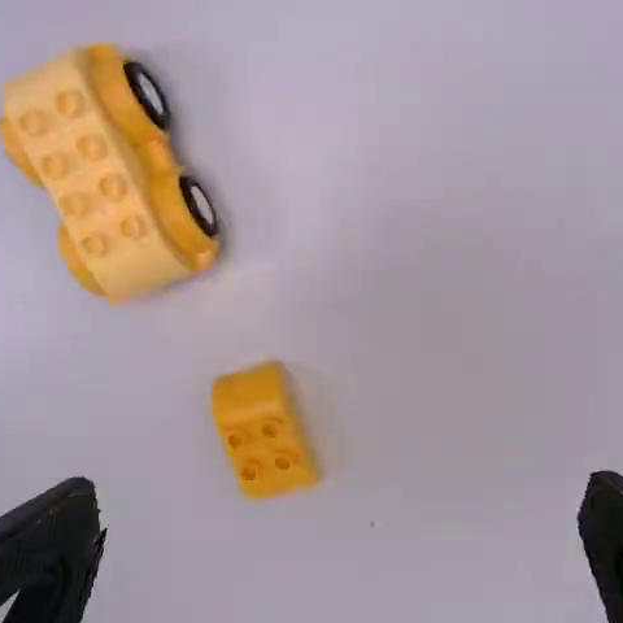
Query: From the camera's view, to sweep the studded yellow car away from the gripper, do you sweep to the right?
a) no b) yes
Result: a
Query: Would a person facing the camera see the studded yellow car to the right of the block at [255, 412]?
a) yes b) no
Result: a
